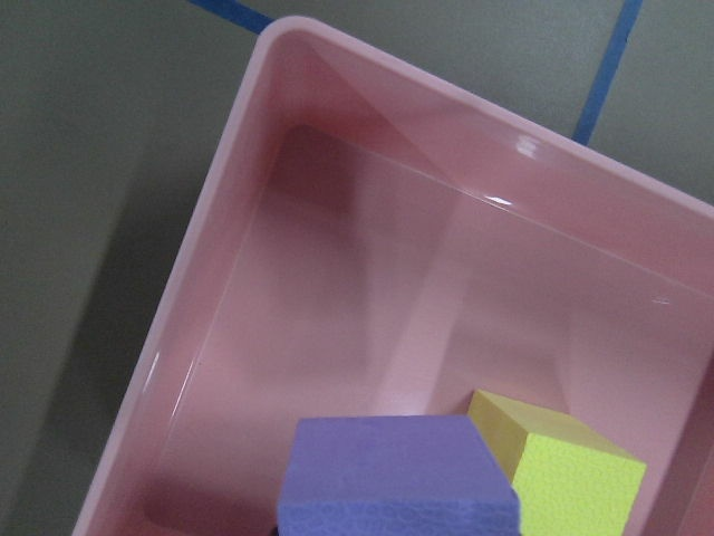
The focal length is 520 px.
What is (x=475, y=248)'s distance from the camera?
0.926 ft

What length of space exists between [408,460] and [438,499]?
0.052 ft

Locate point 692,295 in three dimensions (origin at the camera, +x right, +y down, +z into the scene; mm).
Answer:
(196, 15, 302)

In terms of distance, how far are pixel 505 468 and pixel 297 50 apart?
0.644 feet

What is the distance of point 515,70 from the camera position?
28.1 centimetres

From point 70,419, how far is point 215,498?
8.5 cm

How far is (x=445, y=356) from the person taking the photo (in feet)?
0.935

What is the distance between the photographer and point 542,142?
18.2 centimetres

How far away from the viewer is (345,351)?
277 millimetres

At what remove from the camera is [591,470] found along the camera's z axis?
231 mm

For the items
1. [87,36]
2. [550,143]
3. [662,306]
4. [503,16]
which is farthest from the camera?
[662,306]

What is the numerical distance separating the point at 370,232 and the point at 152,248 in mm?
112

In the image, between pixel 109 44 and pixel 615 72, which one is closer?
pixel 109 44

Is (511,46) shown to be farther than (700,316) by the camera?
No

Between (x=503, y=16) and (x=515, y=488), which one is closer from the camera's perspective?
(x=515, y=488)

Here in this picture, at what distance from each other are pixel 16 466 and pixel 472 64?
12.39 inches

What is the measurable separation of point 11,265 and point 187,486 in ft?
0.468

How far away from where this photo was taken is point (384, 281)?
0.910ft

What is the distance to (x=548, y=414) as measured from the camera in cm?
27.8

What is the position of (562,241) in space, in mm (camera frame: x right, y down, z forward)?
(115, -16, 289)

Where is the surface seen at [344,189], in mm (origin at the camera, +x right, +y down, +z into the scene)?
(-7, -42, 271)

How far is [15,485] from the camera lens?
0.261 meters

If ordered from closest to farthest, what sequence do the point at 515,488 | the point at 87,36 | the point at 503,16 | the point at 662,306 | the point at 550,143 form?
the point at 550,143 → the point at 515,488 → the point at 87,36 → the point at 503,16 → the point at 662,306
